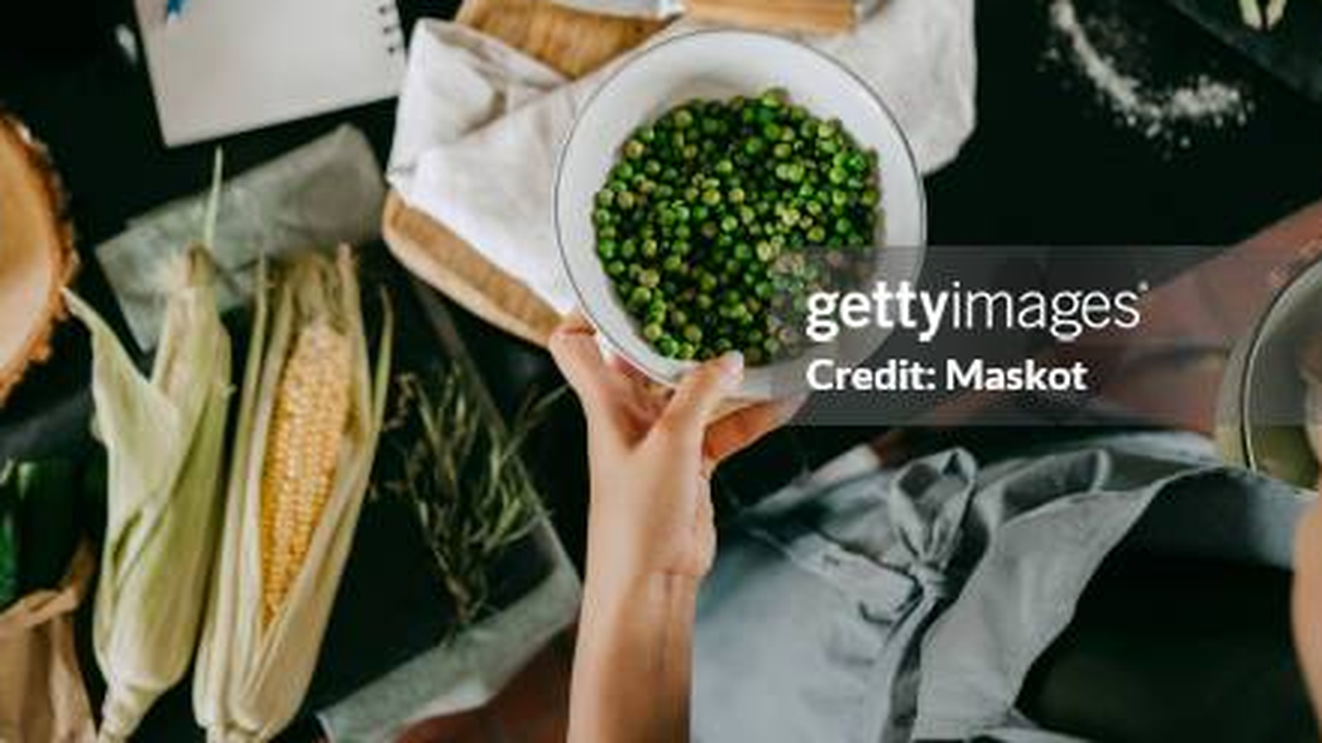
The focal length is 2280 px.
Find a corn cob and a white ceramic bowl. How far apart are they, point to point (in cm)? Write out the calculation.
Corn cob: at (301, 453), depth ≈ 125.0 cm
White ceramic bowl: at (714, 82), depth ≈ 126.5 cm
Difference in the image plane ≈ 30.5 cm
Depth difference = 126.5 - 125.0 = 1.5 cm
Total distance = √(difference in the image plane² + depth difference²) = √(30.5² + 1.5²) = 30.5 cm
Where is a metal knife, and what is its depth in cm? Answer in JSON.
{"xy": [699, 1], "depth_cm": 128.5}
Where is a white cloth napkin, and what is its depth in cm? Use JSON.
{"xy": [529, 103], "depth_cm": 128.2}
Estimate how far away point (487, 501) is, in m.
1.263
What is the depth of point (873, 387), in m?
1.322
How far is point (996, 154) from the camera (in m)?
1.344
